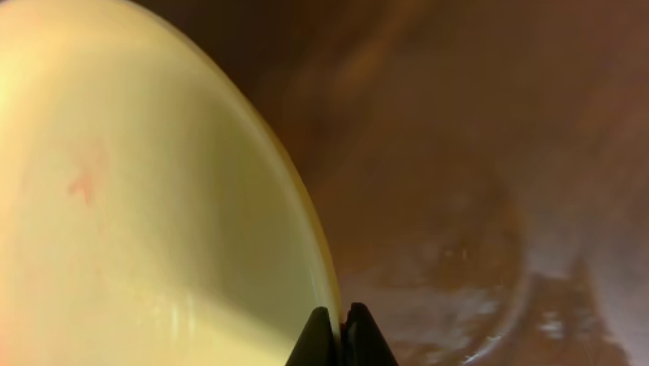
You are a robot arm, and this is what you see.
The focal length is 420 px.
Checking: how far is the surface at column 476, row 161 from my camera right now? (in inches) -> 8.8 inches
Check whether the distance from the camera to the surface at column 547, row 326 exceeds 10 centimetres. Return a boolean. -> True
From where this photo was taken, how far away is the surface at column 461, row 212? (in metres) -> 0.227 metres
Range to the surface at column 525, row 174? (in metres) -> 0.219 metres
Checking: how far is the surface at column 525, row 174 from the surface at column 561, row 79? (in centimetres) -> 5.1 centimetres
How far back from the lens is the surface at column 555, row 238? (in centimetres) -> 21.8 centimetres
